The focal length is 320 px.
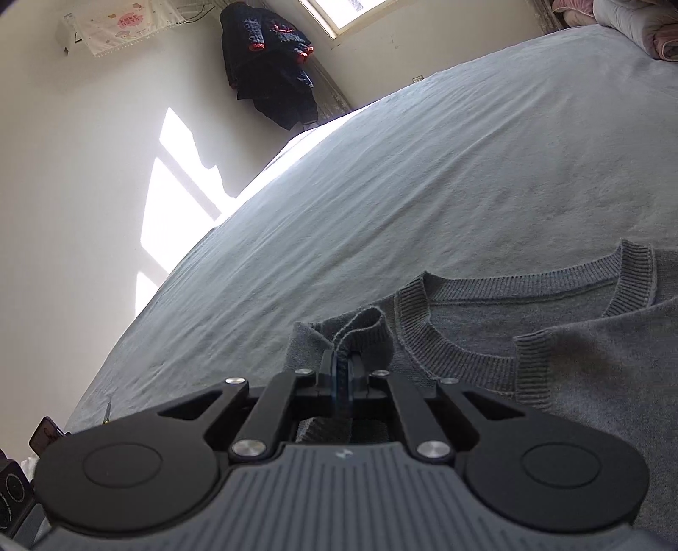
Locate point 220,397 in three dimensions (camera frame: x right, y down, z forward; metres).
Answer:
(-0.033, 0.032, 0.078)

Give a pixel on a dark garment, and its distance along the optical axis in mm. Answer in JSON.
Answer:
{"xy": [271, 68], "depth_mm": 1761}

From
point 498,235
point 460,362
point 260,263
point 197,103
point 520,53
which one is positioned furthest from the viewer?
point 197,103

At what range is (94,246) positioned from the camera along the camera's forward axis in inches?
48.13

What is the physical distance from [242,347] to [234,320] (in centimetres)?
7.5

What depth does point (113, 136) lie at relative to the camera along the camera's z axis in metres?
1.298

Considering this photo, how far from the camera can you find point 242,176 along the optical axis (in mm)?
1945

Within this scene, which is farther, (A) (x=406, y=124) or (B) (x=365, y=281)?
(A) (x=406, y=124)

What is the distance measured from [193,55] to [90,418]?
2.322m

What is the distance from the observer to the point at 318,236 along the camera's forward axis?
0.445 meters

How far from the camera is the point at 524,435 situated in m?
0.057

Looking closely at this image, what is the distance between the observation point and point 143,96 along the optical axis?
1423mm

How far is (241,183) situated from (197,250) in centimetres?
110.8

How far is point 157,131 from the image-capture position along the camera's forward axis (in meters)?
1.515

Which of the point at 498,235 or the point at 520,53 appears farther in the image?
the point at 520,53

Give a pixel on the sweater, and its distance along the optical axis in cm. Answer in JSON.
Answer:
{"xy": [593, 382], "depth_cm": 11.3}

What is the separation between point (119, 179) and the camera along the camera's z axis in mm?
1338

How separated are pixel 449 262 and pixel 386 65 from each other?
2246 millimetres

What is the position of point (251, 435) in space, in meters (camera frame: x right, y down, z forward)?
(-0.020, 0.035, 0.063)
